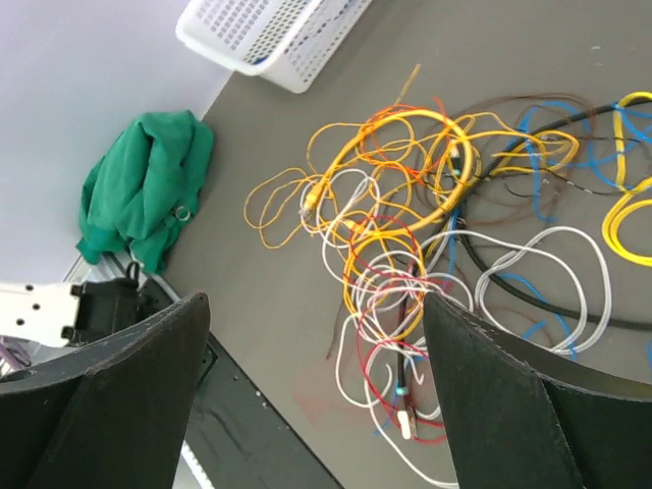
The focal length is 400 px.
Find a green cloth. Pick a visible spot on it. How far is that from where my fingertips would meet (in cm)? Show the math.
Where the fingertips would meet: at (315, 302), depth: about 14.9 cm
Green cloth: at (141, 191), depth: about 57.5 cm
Forward = object depth - fingertip depth = 57.5 - 14.9 = 42.6 cm
Right of the fingertips: about -26.4 cm
Down from the fingertips: about -10.2 cm
Total distance = sqrt(forward^2 + right^2 + down^2) = sqrt(42.6^2 + (-26.4)^2 + (-10.2)^2) = 51.1 cm
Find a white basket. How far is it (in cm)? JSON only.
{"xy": [259, 33], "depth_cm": 68.0}
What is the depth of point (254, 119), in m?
0.626
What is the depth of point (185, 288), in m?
0.586
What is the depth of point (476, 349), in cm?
10.0
